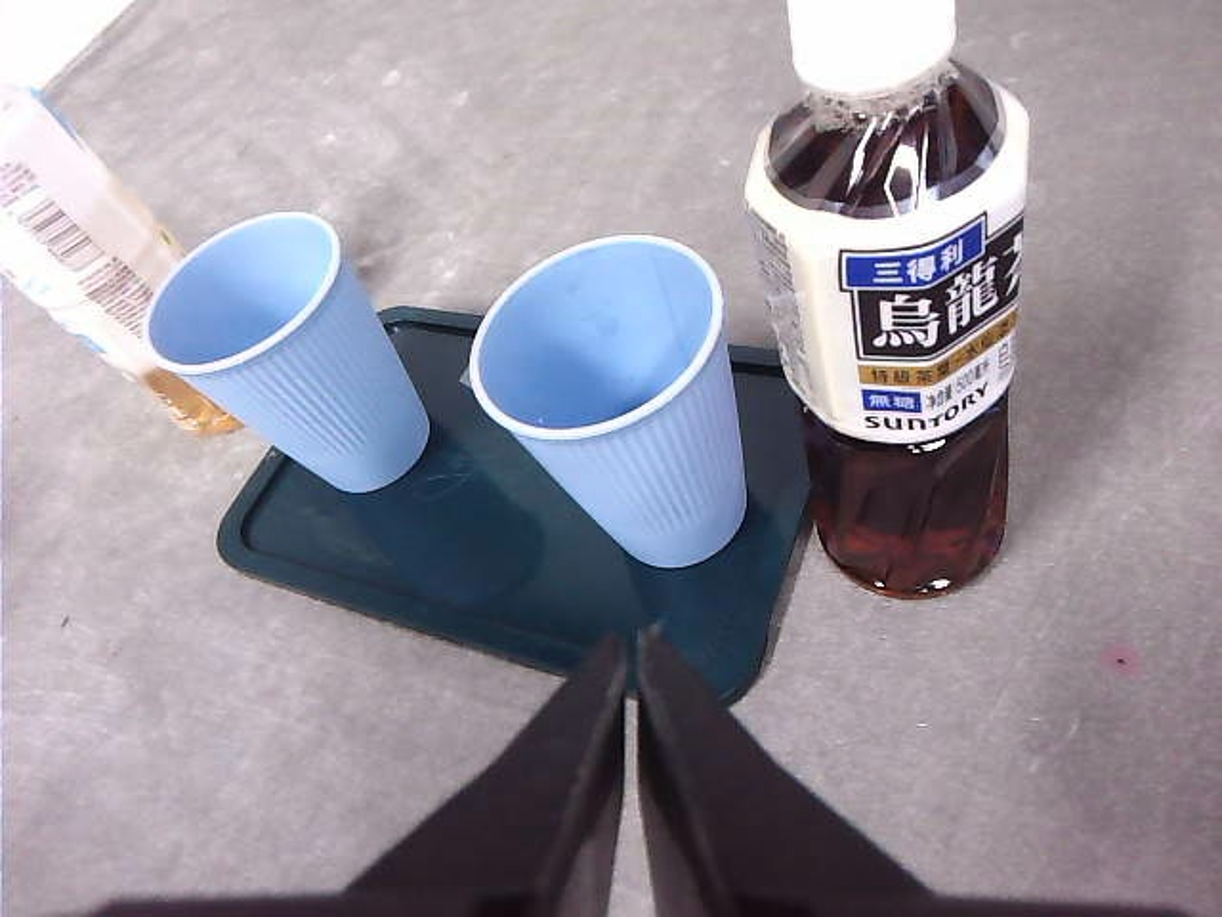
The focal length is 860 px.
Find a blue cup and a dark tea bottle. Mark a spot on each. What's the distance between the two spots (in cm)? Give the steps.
Blue cup: at (329, 396), depth ~ 34.1 cm
Dark tea bottle: at (888, 182), depth ~ 17.4 cm
Offset across the image ~ 17.3 cm
Depth offset = 34.1 - 17.4 = 16.7 cm
Total distance = sqrt(offset across the image**2 + depth offset**2) = sqrt(17.3**2 + 16.7**2) = 24.0 cm
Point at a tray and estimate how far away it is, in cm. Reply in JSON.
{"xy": [472, 553], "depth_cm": 36.4}
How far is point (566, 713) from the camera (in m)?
0.10
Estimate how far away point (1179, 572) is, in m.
0.28
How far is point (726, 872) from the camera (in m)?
0.07
